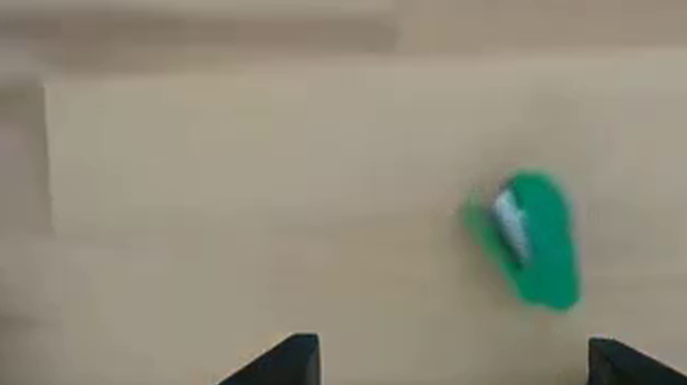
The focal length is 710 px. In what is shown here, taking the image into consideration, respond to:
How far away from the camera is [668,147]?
7.75 inches

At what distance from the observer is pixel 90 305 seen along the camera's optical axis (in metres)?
0.214

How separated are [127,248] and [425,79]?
10.0cm

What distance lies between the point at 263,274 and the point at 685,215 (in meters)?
0.123

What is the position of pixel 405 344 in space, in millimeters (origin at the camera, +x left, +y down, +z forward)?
(-18, 45, 205)

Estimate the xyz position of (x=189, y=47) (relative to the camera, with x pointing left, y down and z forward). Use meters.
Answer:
(0.044, -0.042, 0.210)

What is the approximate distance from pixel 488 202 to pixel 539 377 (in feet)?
0.175

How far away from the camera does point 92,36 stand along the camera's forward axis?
0.213 meters

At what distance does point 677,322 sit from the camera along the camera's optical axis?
0.646ft

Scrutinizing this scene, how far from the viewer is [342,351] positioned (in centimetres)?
20.7

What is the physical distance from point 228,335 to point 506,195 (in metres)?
0.091

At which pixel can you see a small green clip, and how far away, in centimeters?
[528, 241], 19.0 centimeters

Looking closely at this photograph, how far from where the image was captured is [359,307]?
0.676 feet

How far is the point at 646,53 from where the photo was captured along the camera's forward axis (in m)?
0.197

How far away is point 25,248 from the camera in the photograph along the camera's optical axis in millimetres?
216
